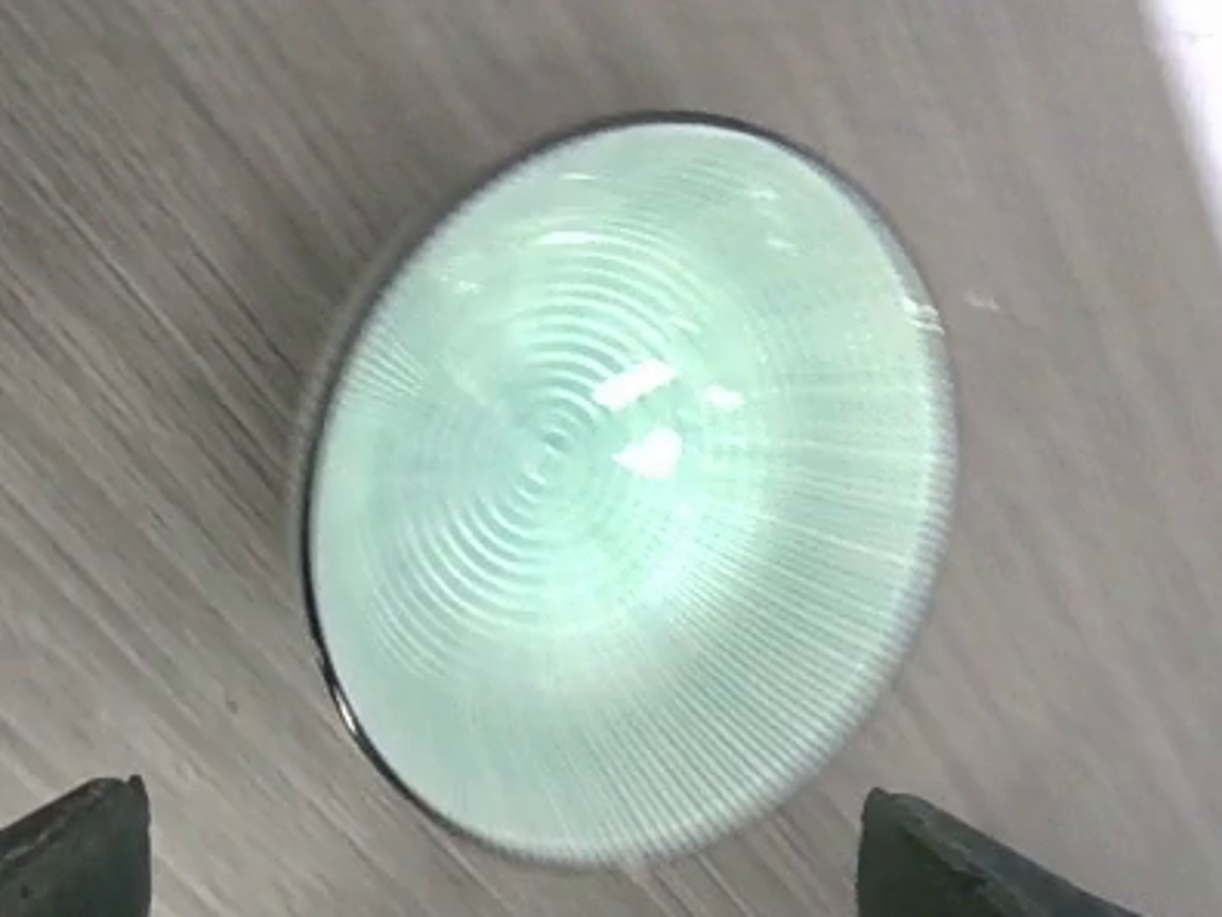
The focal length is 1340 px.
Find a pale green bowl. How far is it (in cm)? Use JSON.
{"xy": [634, 464], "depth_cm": 23.3}
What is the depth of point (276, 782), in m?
0.244
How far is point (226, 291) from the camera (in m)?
0.215
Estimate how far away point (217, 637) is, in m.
0.231
